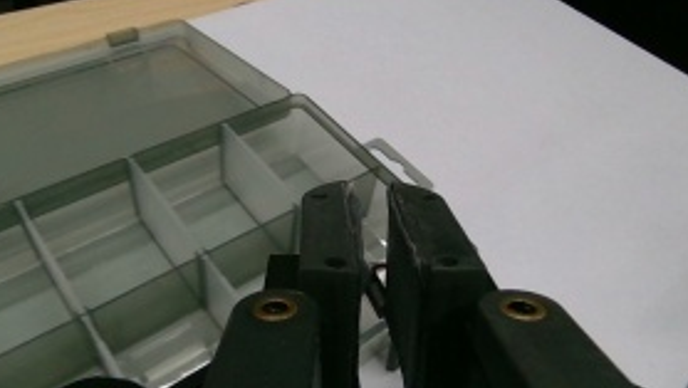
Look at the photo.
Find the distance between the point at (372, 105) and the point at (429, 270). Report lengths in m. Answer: My estimate is 0.285 metres.
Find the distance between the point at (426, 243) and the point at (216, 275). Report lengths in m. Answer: My estimate is 0.131 metres.
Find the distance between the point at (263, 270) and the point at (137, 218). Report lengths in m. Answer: My estimate is 0.070 metres.
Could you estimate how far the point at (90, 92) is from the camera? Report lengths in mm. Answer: Roughly 316 millimetres from the viewpoint.
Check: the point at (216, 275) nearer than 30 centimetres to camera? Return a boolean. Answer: true
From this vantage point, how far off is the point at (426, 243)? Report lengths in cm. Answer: The point at (426, 243) sits about 8.9 centimetres away.
